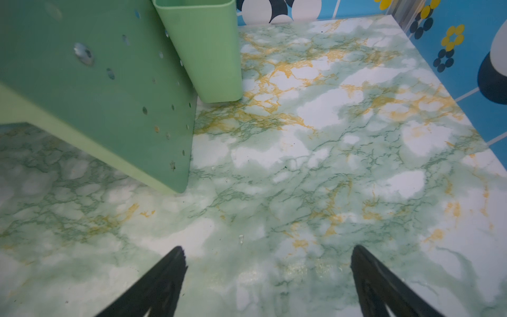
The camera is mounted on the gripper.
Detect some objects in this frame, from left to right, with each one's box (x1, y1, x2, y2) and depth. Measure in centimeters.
1. green perforated rack: [0, 0, 197, 192], 9.6 cm
2. green plastic bin: [153, 0, 243, 103], 14.6 cm

